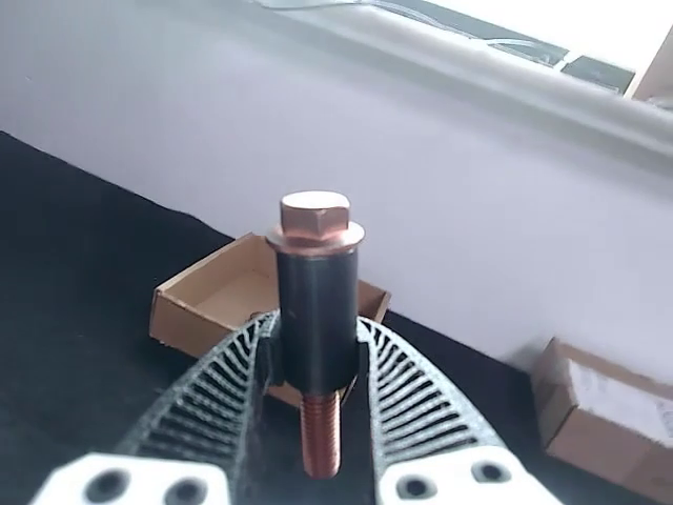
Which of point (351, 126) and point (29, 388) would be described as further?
point (351, 126)

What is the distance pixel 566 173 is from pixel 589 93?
69mm

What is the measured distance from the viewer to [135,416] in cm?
31.4

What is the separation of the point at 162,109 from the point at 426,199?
315mm

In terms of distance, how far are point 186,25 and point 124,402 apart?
38.1 centimetres

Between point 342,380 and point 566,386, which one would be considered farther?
point 566,386

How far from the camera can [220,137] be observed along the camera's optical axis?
530mm

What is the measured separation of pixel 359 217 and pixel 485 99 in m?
0.17

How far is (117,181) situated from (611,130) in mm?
539

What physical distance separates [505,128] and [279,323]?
0.37 meters

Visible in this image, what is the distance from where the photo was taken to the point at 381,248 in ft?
1.65

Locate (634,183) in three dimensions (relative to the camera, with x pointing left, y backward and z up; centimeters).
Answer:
(-25.4, -40.3, 5.3)

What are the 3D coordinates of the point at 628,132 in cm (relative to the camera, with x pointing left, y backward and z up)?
(-23.4, -38.0, 9.1)

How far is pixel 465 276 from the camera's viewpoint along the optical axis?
476mm

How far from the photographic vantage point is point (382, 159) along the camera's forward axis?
0.48 m

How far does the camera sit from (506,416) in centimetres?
42.7

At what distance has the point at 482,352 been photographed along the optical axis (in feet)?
1.67

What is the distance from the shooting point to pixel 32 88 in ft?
1.97

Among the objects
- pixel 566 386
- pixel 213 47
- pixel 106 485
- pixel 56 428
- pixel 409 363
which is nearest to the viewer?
pixel 106 485

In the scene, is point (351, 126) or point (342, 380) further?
point (351, 126)

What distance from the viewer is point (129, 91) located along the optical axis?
551mm

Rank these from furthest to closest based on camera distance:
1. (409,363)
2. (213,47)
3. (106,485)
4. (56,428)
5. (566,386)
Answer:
(213,47) → (566,386) → (56,428) → (409,363) → (106,485)

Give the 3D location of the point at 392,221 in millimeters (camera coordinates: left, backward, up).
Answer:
(-61, -491, 26)
